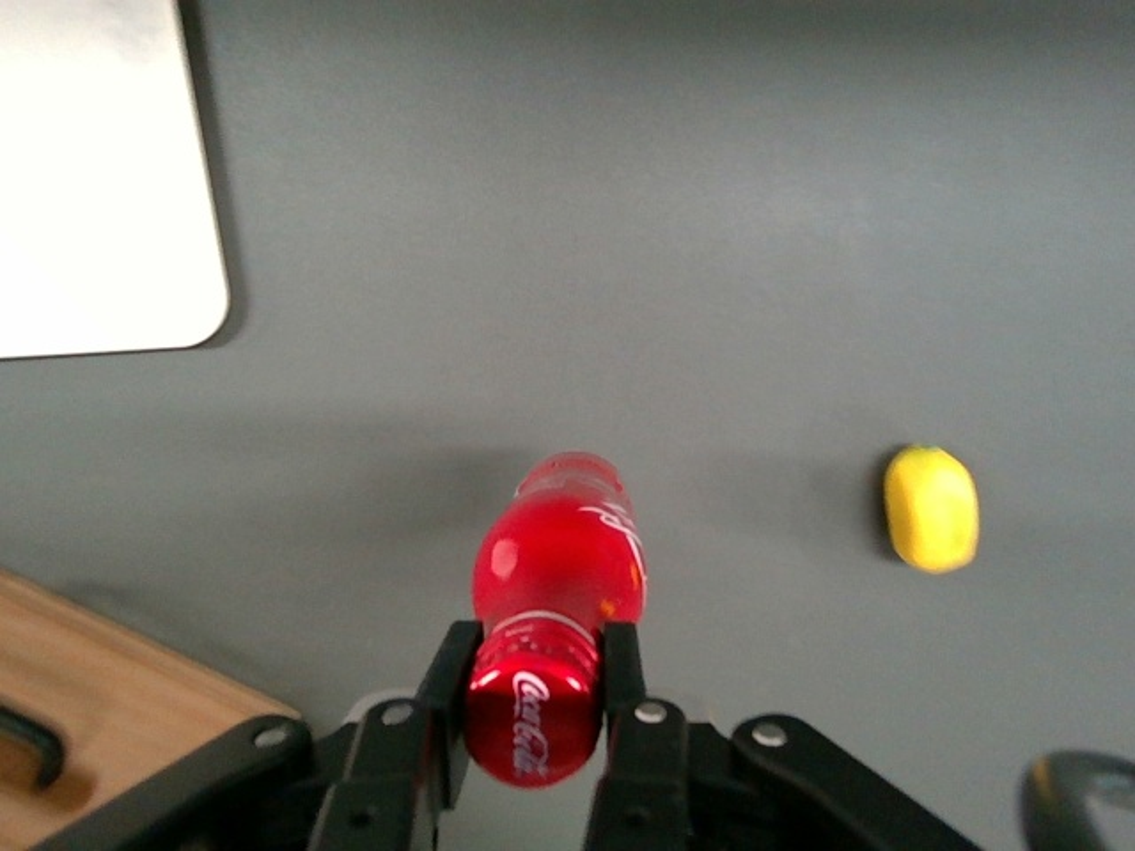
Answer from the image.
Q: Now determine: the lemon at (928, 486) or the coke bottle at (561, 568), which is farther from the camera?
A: the lemon
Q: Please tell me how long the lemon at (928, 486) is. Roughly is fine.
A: about 3 in
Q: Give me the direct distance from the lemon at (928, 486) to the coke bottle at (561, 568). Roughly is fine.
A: about 13 in
